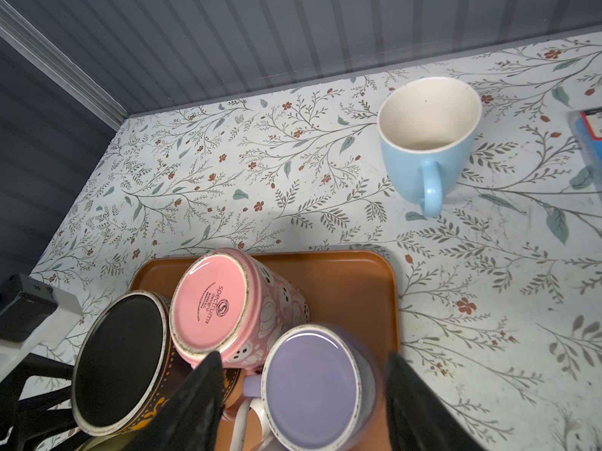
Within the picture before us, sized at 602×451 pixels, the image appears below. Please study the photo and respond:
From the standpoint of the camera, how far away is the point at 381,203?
314 millimetres

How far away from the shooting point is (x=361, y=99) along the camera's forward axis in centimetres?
39.9

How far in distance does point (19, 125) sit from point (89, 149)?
0.440 feet

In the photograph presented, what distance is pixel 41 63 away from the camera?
0.58 meters

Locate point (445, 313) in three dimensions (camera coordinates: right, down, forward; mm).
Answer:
(137, 77, 243)

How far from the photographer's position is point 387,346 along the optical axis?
24.7 cm

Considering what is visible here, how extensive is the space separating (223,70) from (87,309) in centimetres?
48.3

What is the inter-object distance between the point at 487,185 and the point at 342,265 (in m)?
0.18

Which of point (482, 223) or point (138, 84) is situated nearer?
point (482, 223)

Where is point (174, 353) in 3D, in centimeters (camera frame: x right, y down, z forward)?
(-10.1, 9.6, 20.9)

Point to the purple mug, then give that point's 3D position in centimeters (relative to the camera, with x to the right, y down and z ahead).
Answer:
(311, 385), at (0.7, 10.4, 18.0)

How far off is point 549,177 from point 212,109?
1.834ft

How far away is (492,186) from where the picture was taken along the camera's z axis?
0.896 feet

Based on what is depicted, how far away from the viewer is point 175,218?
1.446 ft

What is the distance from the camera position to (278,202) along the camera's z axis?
0.37m

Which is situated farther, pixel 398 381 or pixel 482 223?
pixel 482 223

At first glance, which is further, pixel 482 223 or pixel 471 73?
pixel 471 73

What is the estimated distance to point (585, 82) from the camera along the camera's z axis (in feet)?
0.93
